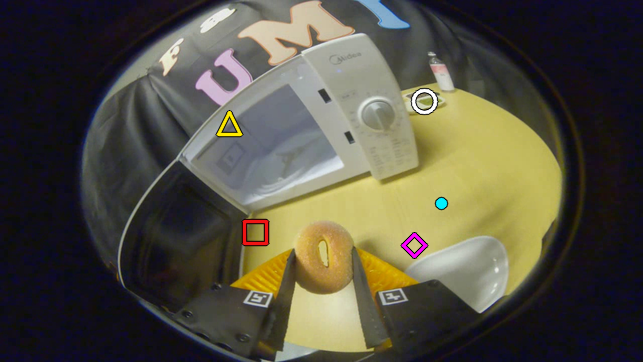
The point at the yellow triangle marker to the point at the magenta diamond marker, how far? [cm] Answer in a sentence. The vector from the point at the yellow triangle marker to the point at the magenta diamond marker has a length of 32.8 centimetres.
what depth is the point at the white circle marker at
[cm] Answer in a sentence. Measured from the camera, the point at the white circle marker is 34.7 centimetres away.
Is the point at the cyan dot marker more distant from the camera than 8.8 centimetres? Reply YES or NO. YES
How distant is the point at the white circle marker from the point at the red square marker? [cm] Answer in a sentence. The direct distance between the point at the red square marker and the point at the white circle marker works out to 60.7 centimetres.
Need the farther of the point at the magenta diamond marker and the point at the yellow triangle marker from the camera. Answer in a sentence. Depth comparison of the point at the magenta diamond marker and the point at the yellow triangle marker: the farther is the point at the yellow triangle marker.
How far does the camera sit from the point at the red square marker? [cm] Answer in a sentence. Relative to the camera, the point at the red square marker sits at a depth of 32.5 centimetres.
